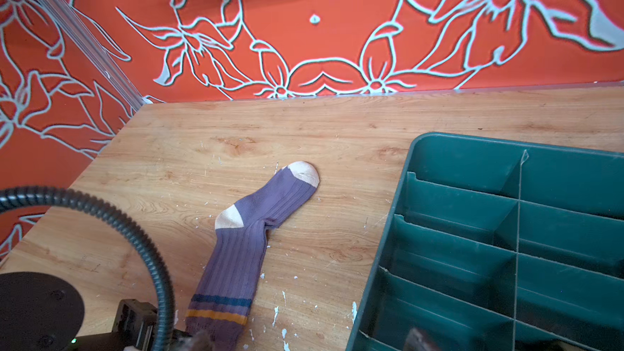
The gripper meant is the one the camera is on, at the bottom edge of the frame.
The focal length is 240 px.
Could you work out how far sideways the hand must move to line up with the green divided tray at pixel x=505, y=273? 19.7 cm right
how far in front of the tool tip is the green divided tray at pixel x=505, y=273, along the approach Roughly 11.9 cm
Tell me the gap between the fingertips and the sock at pixel x=226, y=289. Roughly 27.9 cm
